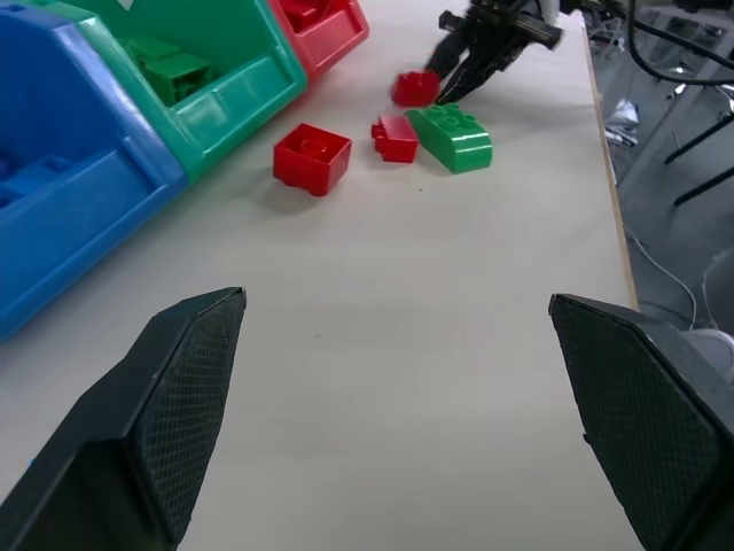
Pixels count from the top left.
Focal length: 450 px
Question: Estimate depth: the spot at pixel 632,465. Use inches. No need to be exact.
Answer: 3 inches.

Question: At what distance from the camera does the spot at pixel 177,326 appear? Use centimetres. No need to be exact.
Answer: 7 centimetres.

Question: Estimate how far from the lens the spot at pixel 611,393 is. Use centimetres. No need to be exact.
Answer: 8 centimetres.

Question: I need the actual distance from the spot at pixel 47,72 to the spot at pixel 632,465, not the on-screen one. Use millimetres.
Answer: 211 millimetres.

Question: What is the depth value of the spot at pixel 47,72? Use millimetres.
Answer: 163 millimetres.

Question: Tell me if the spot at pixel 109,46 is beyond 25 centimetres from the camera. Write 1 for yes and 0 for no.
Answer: 0

